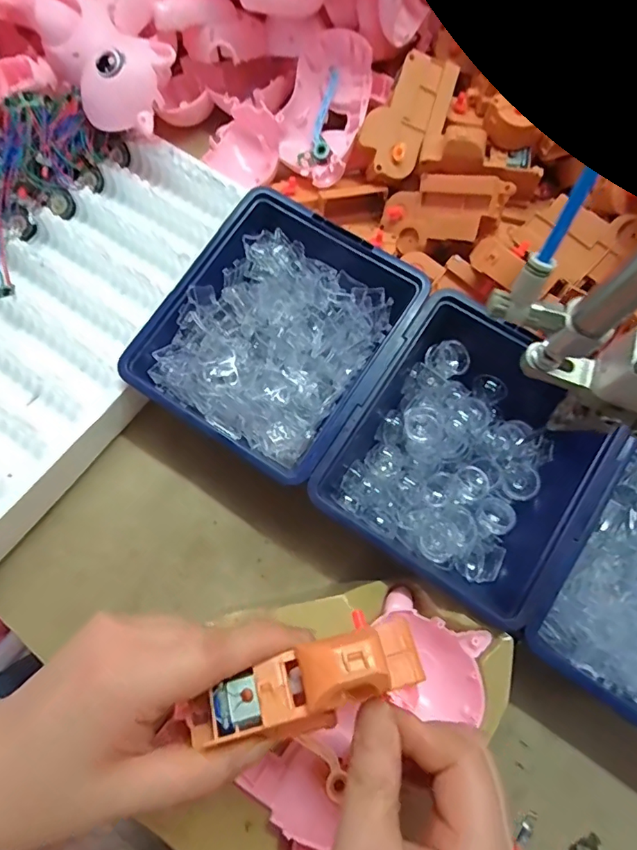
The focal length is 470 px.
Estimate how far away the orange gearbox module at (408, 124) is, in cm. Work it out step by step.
Edges: (447, 61), (369, 179)
Actual size: about 11.1 cm
Size in pixels = sqrt((447 - 369)^2 + (179 - 61)^2) = 141 px
Distance = focal length * actual size / size in pixels = 470 * 11.1 / 141 = 37.0 cm
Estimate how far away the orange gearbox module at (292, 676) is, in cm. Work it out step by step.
Edges: (191, 742), (411, 635)
Actual size: about 9.2 cm
Size in pixels = sqrt((411 - 191)^2 + (742 - 635)^2) = 245 px
Distance = focal length * actual size / size in pixels = 470 * 9.2 / 245 = 17.6 cm
